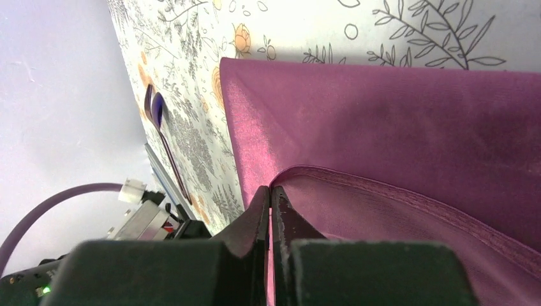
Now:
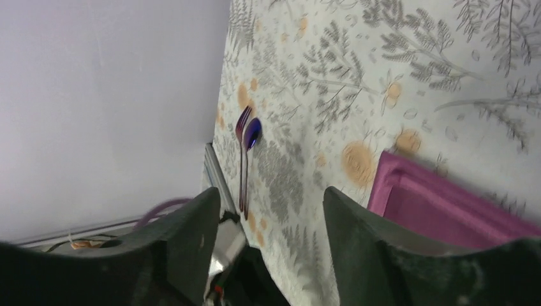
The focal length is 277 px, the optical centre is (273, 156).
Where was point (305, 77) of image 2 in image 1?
[165, 22]
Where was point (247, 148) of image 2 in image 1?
[159, 127]
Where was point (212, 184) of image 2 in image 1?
[162, 183]
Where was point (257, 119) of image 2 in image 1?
[158, 93]
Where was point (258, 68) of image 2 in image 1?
[139, 38]
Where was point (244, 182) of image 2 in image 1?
[174, 166]
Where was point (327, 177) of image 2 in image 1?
[214, 120]
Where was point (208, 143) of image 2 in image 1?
[146, 142]
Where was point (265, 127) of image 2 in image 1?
[165, 98]
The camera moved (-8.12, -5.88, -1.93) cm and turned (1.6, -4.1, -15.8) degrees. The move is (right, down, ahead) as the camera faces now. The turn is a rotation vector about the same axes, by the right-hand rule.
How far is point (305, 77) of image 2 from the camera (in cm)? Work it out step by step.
Match in image 1: (165, 22)
Lens distortion: small
Without the rotation = (165, 22) rotated by (-1.6, 4.1, 15.8) degrees = (226, 13)
Parallax in x = 226 - 305 = -79 px
Pixels from centre = 226 - 273 = -47 px
Depth = (focal length · move right - pixels from centre · move ahead) / parallax = (277 · (-8.12) - (-47) · (-1.93)) / (-79) = (-2249.24 - 90.71) / (-79) = -2339.95 / (-79) = 29.6 cm
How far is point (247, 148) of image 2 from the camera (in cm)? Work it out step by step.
Match in image 1: (159, 127)
Lens distortion: small
Without the rotation = (159, 127) rotated by (-1.6, 4.1, 15.8) degrees = (192, 109)
Parallax in x = 192 - 247 = -55 px
Pixels from centre = 192 - 273 = -81 px
Depth = (focal length · move right - pixels from centre · move ahead) / parallax = (277 · (-8.12) - (-81) · (-1.93)) / (-55) = (-2249.24 - 156.33) / (-55) = -2405.57 / (-55) = 43.7 cm
